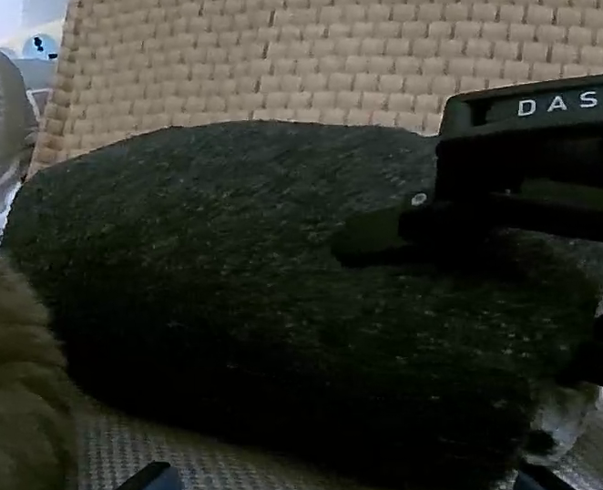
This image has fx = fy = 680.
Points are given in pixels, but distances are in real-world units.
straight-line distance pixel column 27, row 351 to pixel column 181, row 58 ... 32 centimeters
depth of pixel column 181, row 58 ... 45 centimeters
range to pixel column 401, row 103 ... 40 centimeters
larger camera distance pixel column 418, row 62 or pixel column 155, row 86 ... Pixel column 155, row 86
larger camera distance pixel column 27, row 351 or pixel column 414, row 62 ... Pixel column 414, row 62
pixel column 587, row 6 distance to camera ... 35 centimeters
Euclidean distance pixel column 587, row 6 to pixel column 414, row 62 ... 11 centimeters
